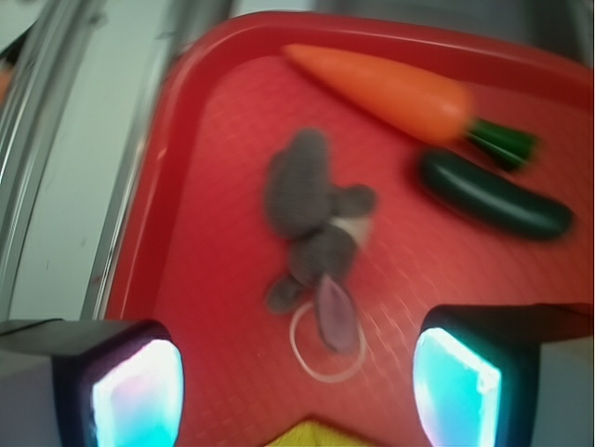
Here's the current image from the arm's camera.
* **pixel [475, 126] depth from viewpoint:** 0.17 metres
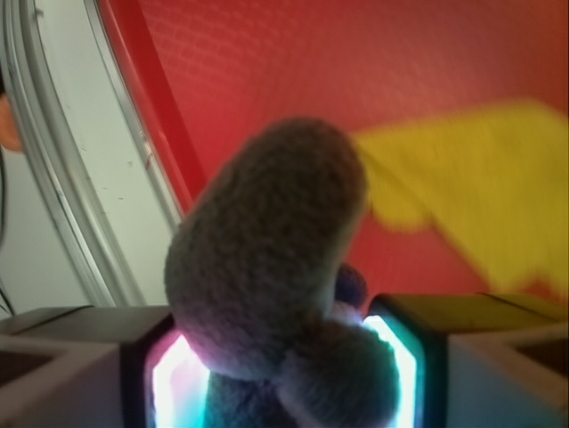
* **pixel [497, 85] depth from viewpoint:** 0.16 metres
